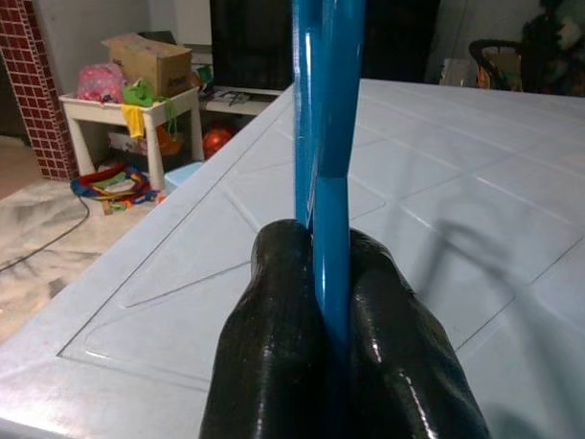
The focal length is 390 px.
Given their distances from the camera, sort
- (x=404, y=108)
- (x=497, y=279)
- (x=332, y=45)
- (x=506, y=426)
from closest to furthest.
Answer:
(x=332, y=45), (x=506, y=426), (x=497, y=279), (x=404, y=108)

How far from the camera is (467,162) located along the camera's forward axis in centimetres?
39.9

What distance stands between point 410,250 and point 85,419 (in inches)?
7.57

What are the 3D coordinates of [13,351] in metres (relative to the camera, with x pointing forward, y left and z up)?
(0.160, 0.113, -0.053)

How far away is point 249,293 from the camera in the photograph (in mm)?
70

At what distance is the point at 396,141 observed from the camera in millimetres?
448

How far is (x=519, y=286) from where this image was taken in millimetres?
224

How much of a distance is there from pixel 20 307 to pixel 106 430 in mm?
1298

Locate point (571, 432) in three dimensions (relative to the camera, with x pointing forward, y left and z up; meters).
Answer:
(0.148, -0.106, -0.081)

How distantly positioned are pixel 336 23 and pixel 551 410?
171mm

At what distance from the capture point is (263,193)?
31.0cm

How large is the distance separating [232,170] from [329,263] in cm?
29.1

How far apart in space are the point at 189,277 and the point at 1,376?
0.087 metres

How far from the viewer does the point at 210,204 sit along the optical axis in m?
0.286

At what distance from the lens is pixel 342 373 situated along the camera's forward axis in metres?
0.063

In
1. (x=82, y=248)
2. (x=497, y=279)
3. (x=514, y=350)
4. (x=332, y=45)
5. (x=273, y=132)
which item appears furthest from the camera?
(x=82, y=248)

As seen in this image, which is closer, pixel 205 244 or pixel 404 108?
pixel 205 244

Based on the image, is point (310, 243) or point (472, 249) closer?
point (310, 243)

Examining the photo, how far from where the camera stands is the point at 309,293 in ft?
0.219

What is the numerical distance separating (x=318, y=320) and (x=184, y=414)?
10.6 cm

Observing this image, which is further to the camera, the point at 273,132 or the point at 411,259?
the point at 273,132

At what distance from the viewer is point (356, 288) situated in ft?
0.220

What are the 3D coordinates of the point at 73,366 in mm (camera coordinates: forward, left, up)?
(156, 87, -59)
